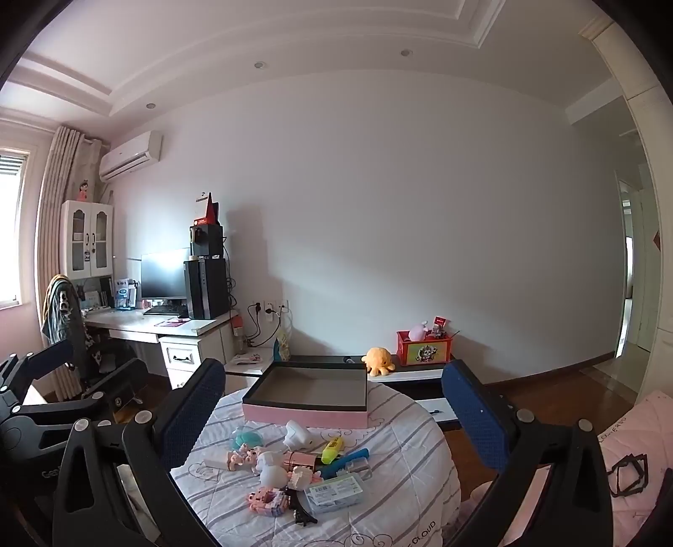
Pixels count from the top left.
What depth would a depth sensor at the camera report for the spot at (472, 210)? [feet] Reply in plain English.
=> It's about 5 feet away.
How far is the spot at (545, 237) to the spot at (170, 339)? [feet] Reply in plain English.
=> I get 9 feet.
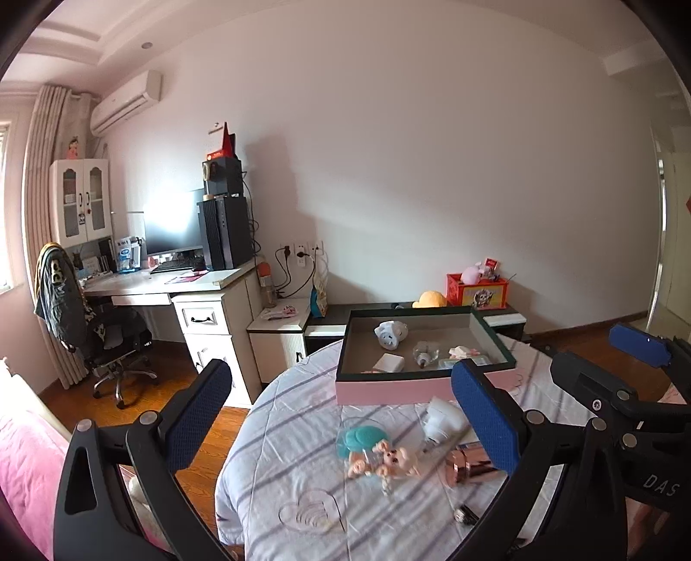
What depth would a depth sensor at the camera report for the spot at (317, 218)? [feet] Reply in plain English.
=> It's about 5 feet away.
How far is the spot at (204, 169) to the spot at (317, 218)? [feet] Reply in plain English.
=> I get 2 feet.
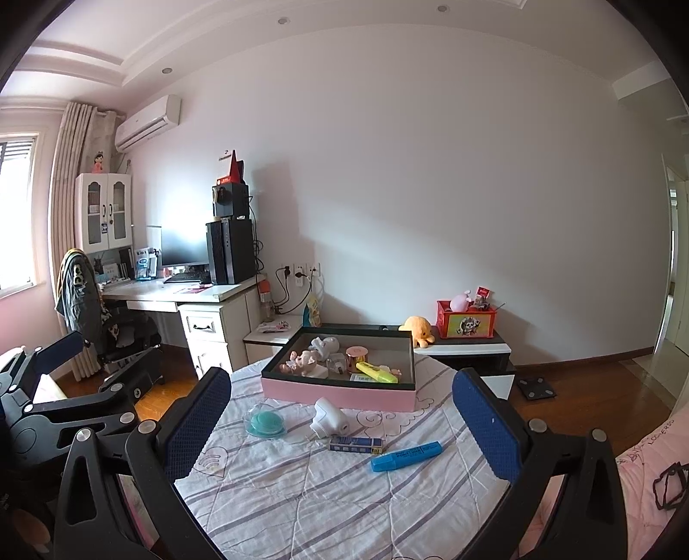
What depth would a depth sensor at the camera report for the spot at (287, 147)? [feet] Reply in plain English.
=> It's about 5 feet away.
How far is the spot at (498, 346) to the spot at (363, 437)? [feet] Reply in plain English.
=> I get 4 feet.
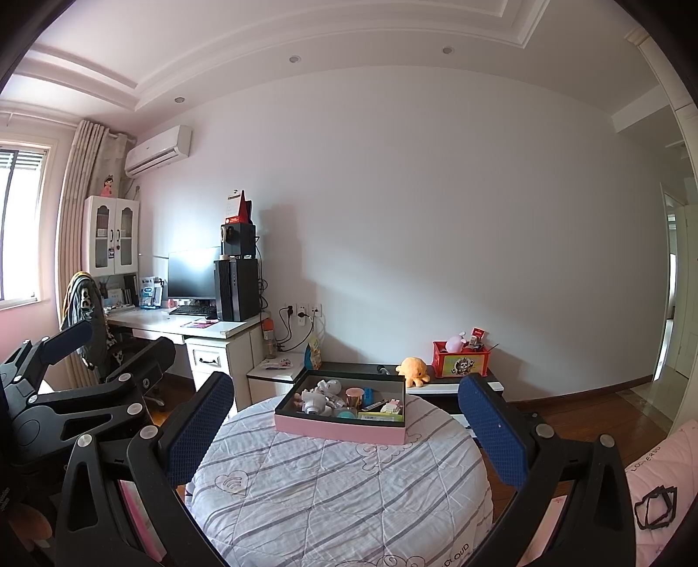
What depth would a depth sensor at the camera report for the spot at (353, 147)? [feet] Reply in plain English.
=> It's about 5 feet away.
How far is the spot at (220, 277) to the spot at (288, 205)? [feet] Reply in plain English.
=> I get 2 feet.
